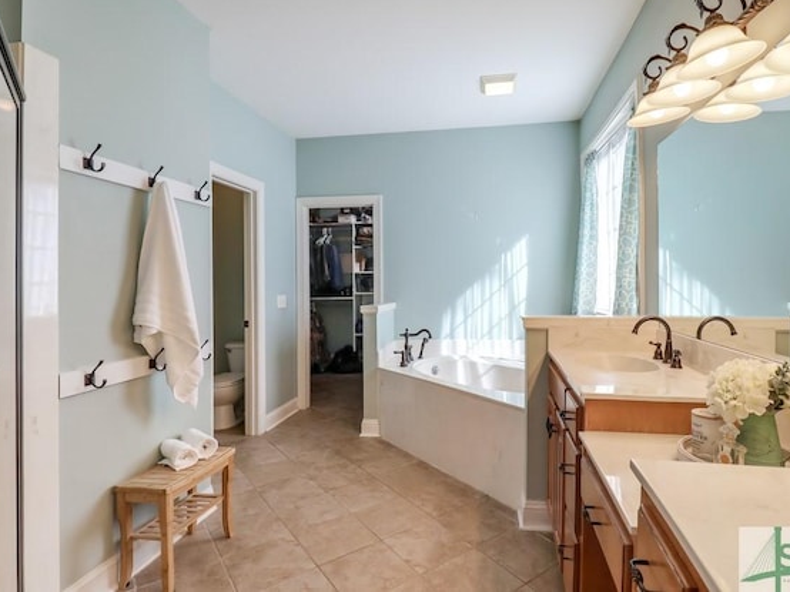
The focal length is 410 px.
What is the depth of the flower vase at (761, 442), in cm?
83.3
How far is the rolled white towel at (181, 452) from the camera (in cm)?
190.4
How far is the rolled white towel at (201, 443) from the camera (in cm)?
202.1
